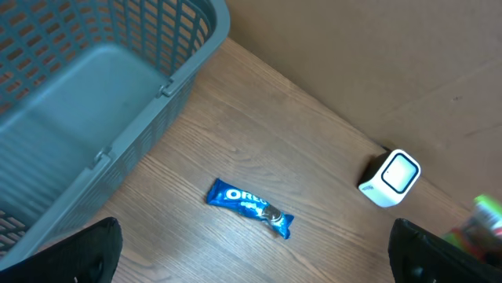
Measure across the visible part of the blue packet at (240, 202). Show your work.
Actual span ≈ 17.8 cm
Endpoints: (210, 189), (289, 225)
Span in the image = sqrt((289 - 210)^2 + (225 - 189)^2) = 87 px
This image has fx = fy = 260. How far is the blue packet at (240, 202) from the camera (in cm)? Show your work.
Distance = focal length * actual span / span in the image = 260 * 17.8 / 87 = 53.2 cm
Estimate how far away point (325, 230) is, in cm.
59.1
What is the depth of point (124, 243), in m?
0.467
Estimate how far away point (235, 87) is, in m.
0.638
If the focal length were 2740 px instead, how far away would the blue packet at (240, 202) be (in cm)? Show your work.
Distance = focal length * actual span / span in the image = 2740 * 17.8 / 87 = 560.6 cm
